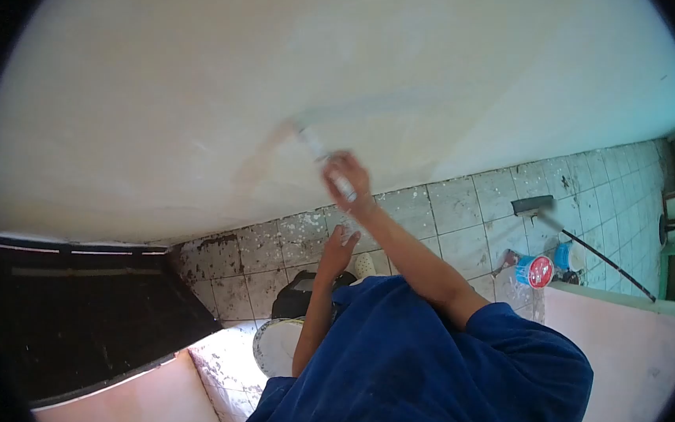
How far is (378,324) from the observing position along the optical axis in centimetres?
35.0

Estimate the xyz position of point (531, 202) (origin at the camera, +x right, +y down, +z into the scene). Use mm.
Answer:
(1280, -61, 1219)

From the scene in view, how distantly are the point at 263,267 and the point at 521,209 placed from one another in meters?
1.69

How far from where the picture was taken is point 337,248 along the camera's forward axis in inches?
19.53

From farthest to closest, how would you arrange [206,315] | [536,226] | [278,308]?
[206,315] → [536,226] → [278,308]

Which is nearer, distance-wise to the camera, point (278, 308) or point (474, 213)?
point (278, 308)

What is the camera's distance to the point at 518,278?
3.786ft

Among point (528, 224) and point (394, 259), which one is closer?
point (394, 259)

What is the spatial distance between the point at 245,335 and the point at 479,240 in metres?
1.61

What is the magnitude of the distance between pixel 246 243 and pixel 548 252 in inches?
79.01

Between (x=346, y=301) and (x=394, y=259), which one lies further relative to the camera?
(x=346, y=301)

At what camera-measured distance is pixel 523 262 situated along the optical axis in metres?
1.16

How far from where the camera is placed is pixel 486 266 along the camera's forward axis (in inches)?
48.31

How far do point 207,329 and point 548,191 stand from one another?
8.565 feet

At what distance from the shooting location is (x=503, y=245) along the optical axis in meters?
1.22

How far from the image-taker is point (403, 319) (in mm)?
336

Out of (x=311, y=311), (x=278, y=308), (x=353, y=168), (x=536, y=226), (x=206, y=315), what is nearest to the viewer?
(x=353, y=168)

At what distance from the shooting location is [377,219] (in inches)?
16.06

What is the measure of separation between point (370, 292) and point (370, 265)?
833 mm

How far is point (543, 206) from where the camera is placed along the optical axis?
1193mm

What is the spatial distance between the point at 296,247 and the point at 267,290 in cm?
34.6

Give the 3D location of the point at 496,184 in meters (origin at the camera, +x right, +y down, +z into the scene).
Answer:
(0.985, -0.167, 1.268)

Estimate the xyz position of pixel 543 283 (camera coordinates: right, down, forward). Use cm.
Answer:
(117.1, 41.3, 95.9)
